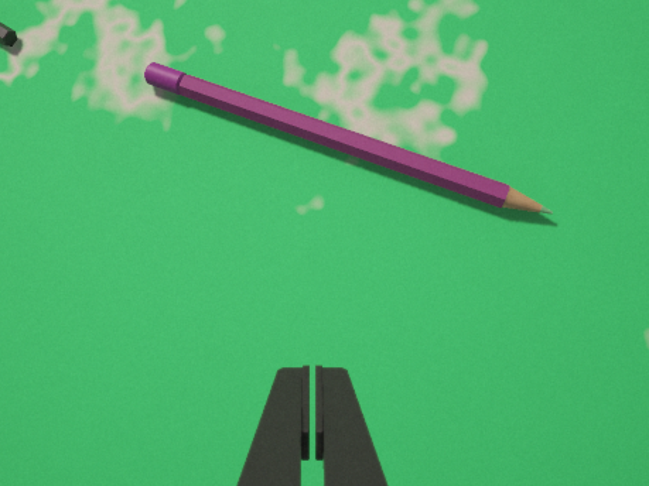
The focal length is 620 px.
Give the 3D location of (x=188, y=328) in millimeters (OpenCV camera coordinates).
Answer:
(-40, 25, 181)

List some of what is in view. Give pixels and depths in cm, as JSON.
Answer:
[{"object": "pencil", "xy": [341, 139], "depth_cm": 17.9}]

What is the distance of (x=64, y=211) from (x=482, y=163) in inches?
5.04

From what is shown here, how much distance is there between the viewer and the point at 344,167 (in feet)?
0.60

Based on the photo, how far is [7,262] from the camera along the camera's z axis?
0.19m

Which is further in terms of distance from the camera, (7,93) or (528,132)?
(7,93)

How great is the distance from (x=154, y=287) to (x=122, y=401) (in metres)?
0.03

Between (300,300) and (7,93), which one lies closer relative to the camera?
(300,300)

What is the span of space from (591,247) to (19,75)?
0.19 metres

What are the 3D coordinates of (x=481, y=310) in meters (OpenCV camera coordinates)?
(0.043, 0.019, 0.173)

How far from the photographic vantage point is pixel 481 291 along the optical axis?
174 mm

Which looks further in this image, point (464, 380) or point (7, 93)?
point (7, 93)

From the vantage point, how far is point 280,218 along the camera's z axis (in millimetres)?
184

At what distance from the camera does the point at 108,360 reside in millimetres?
182

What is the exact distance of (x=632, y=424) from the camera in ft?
0.54

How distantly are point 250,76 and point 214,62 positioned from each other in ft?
0.04

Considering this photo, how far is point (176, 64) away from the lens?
19.6 centimetres

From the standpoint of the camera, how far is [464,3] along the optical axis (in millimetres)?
189
